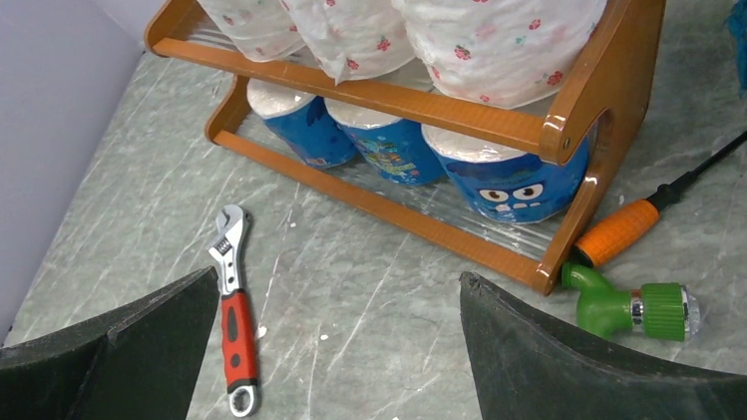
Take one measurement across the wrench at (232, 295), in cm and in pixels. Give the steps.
Physical size ≈ 25.1 cm
Opposite edges: (228, 204), (239, 417)
Size in the image = √((239 − 228)² + (417 − 204)²) = 213 px
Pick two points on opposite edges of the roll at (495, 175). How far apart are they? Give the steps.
Physical size ≈ 10.2 cm
Opposite edges: (446, 172), (580, 182)
Size in the image = √((580 − 446)² + (182 − 172)²) = 134 px
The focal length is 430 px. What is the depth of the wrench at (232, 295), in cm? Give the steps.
Distance from the camera = focal length × physical size / size in the image = 430 × 25.1 / 213 = 50.7 cm
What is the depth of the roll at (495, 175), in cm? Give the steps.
Distance from the camera = focal length × physical size / size in the image = 430 × 10.2 / 134 = 32.7 cm
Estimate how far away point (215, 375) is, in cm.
47.0
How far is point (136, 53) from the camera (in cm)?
95.4
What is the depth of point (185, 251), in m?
0.577
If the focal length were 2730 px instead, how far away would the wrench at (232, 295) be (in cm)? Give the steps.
Distance from the camera = focal length × physical size / size in the image = 2730 × 25.1 / 213 = 321.7 cm
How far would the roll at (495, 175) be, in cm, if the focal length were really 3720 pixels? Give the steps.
Distance from the camera = focal length × physical size / size in the image = 3720 × 10.2 / 134 = 283.2 cm
